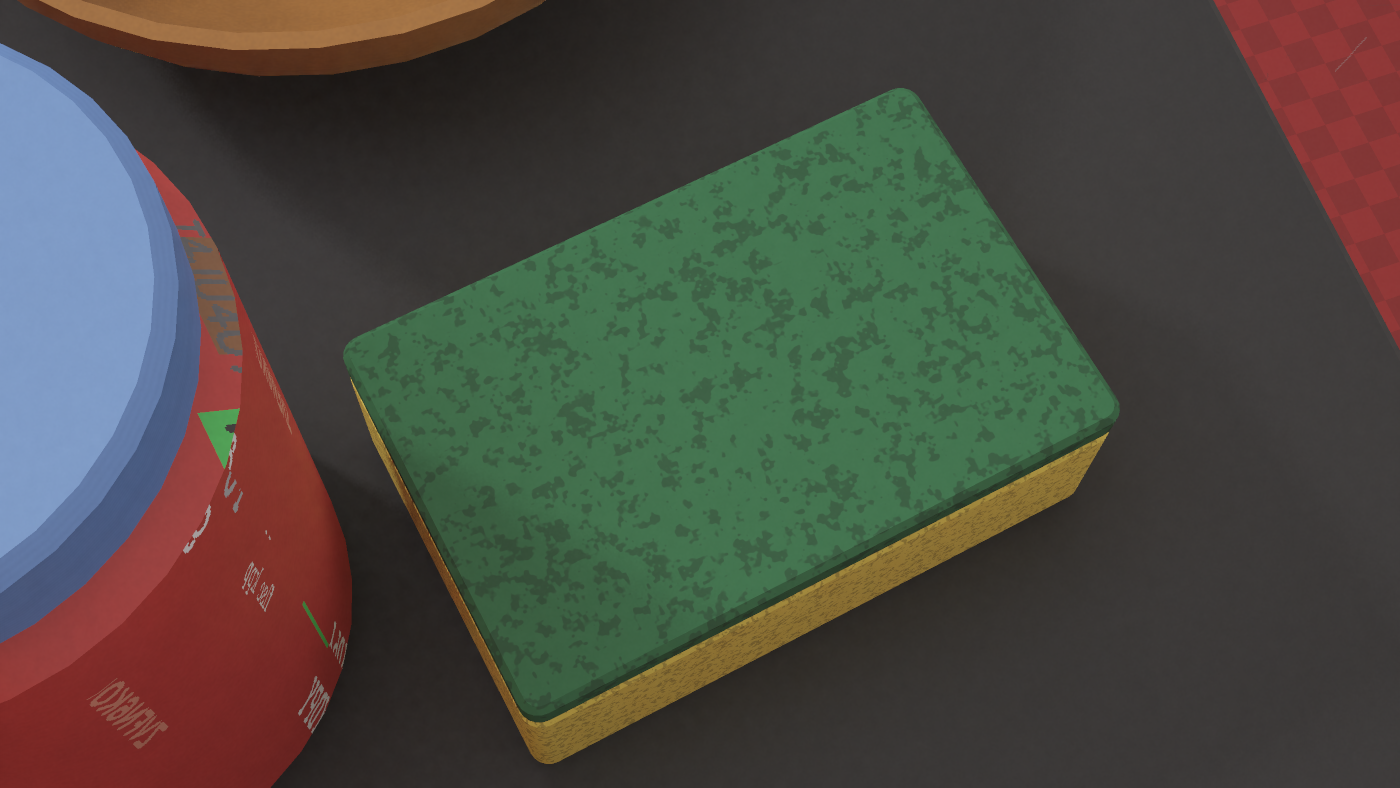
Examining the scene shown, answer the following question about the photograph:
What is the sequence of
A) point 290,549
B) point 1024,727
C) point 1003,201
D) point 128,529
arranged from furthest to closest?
point 1003,201 > point 1024,727 > point 290,549 > point 128,529

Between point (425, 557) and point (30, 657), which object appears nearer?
point (30, 657)

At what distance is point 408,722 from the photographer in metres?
0.30

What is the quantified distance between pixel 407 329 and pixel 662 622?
0.06 m

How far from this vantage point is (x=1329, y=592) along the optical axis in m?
0.31

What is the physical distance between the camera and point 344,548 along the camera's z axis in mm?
299

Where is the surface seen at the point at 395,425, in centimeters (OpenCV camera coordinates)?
(-4.3, 0.4, 28.1)

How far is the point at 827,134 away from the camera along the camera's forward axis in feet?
0.98

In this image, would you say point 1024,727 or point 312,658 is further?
point 1024,727

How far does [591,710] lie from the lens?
27.7 cm

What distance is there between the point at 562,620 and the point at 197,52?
0.341 ft

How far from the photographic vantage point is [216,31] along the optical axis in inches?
11.73

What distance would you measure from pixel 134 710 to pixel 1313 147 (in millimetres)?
1156

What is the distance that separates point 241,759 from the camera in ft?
0.89

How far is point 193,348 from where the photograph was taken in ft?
0.69

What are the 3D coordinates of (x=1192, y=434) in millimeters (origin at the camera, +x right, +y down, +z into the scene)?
(79, 6, 319)
